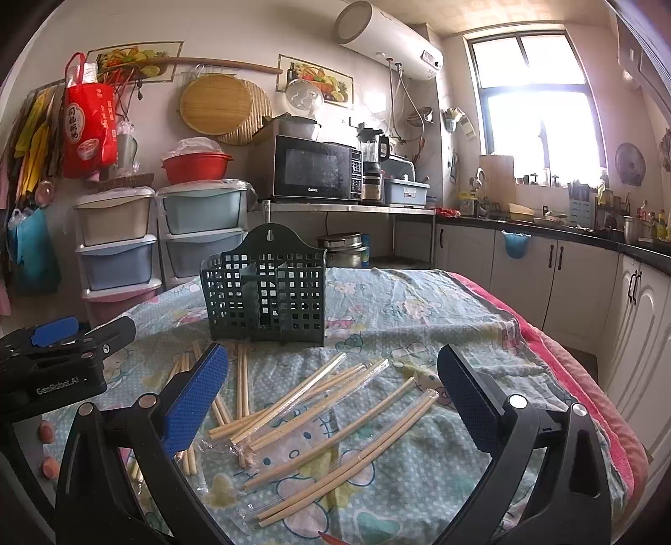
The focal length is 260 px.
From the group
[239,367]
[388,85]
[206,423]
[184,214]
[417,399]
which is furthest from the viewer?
[388,85]

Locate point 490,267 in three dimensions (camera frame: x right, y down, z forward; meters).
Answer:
(0.947, -0.048, 1.351)

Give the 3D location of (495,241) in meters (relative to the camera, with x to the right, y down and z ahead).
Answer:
(0.961, -0.204, 1.301)

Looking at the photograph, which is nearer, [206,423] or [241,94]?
[206,423]

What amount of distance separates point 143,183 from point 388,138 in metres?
1.20

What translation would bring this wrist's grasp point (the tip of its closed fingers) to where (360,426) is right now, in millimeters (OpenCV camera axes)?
(22, 94, 65)

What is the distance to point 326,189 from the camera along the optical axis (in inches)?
43.00

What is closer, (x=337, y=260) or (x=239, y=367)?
(x=239, y=367)

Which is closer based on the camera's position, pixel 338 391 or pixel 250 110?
pixel 338 391

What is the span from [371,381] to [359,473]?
4.82 inches

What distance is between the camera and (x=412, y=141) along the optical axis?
1799 millimetres

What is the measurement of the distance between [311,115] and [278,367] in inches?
55.44

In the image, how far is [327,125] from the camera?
1409mm

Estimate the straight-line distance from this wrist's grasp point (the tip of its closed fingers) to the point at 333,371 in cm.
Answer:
17.1

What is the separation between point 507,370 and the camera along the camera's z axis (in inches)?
9.53

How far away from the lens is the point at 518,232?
3.847ft

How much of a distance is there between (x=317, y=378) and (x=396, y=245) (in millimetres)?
1755

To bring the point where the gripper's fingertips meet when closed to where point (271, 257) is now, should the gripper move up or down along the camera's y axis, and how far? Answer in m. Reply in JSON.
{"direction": "up", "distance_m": 0.065}

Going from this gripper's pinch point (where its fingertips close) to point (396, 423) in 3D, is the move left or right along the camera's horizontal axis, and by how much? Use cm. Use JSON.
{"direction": "right", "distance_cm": 5.3}

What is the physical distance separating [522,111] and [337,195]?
6.161 feet

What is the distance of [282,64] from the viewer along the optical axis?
1131mm

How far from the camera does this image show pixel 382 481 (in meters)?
0.14

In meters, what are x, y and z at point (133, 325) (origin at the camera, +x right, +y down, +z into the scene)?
(-0.141, 0.035, 0.139)

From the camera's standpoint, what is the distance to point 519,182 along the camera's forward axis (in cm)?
153.2

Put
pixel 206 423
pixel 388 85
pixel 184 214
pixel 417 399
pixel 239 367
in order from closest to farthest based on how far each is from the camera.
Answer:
pixel 206 423
pixel 417 399
pixel 239 367
pixel 184 214
pixel 388 85

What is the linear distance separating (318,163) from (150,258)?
2.572 ft

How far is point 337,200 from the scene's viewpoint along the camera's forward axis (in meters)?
1.14
